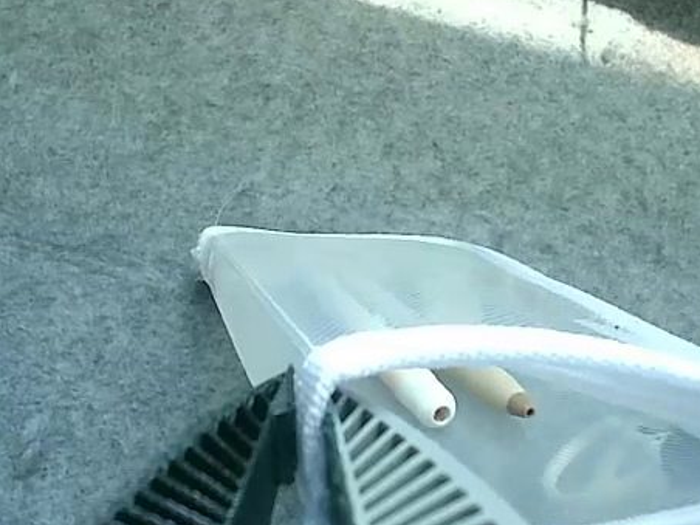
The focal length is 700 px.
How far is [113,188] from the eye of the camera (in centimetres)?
34.1

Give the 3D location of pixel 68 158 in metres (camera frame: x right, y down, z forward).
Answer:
(-0.139, -0.051, 0.344)

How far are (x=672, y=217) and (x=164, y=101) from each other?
10.46 inches

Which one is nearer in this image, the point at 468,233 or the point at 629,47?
the point at 468,233

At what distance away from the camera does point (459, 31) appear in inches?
15.41

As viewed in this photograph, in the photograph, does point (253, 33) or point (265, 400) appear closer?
point (265, 400)

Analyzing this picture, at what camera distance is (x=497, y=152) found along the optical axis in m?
0.368

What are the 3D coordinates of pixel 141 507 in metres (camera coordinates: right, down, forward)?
(-0.029, 0.034, 0.095)

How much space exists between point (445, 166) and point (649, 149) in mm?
109

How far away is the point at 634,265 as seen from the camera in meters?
0.353

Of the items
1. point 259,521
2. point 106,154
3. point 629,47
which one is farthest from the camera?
point 629,47

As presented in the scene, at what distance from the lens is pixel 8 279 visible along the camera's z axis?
0.321 metres

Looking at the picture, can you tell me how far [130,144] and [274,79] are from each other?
3.23 inches

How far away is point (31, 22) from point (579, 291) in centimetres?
31.2

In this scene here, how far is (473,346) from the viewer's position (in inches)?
5.28

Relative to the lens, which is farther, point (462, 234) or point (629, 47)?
point (629, 47)

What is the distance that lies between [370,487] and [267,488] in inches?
0.76

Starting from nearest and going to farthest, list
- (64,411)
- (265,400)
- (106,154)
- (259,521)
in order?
1. (259,521)
2. (265,400)
3. (64,411)
4. (106,154)

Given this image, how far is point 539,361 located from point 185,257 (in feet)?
0.738

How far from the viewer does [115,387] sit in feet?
1.012

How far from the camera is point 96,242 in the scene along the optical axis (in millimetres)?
331

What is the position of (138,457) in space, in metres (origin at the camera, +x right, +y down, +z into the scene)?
(-0.092, 0.085, 0.299)

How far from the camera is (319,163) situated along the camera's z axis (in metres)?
0.357
